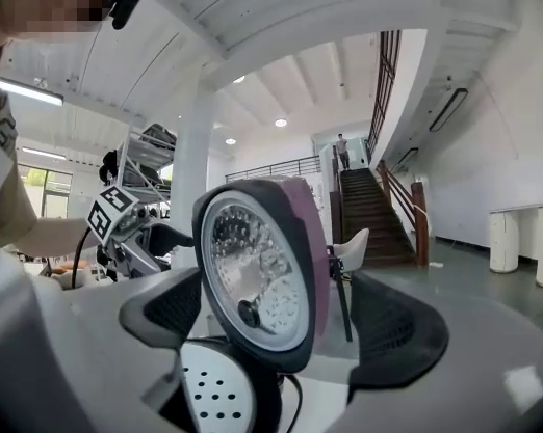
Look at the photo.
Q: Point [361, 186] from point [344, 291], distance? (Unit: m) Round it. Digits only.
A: 4.1
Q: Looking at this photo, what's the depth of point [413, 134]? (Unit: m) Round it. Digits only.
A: 2.2
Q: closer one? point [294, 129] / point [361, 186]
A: point [361, 186]
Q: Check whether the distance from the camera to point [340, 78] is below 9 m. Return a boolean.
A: true
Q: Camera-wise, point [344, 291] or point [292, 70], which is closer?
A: point [344, 291]
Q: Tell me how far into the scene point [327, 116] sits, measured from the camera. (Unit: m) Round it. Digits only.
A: 5.6
